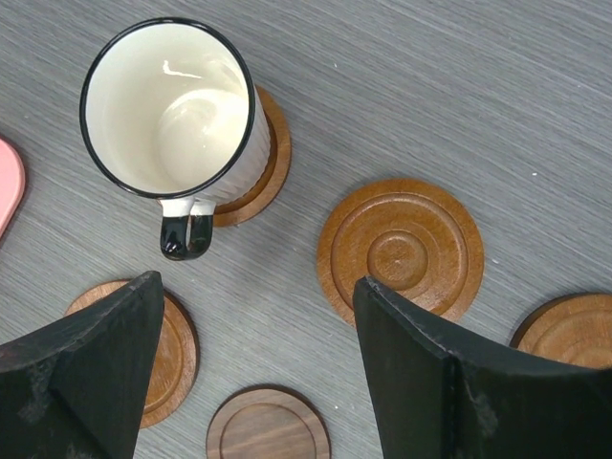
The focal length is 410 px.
Question: Say the depth of the spot at [185, 415]. Answer in centimetres. Format: JSON
Answer: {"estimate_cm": 29.7}

Question: Which of the two, the spot at [372, 154] or the spot at [145, 111], is further from the camera? Format: JSON
Answer: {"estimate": "spot at [372, 154]"}

Question: Going by depth from the camera, is the spot at [517, 385] the nearer one relative to the bare coaster near [401, 249]? Format: JSON
Answer: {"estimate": true}

Question: How far is the spot at [237, 390] from where the picture was taken? Answer in centimetres. Format: JSON
Answer: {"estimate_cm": 29.6}

Question: Report the depth value at the spot at [556, 353]. Answer in centimetres. Format: JSON
Answer: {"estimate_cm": 28.4}

Question: Checking: how far is the spot at [341, 298] from my camera right now? Answer in centimetres. Format: JSON
Answer: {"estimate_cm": 28.6}

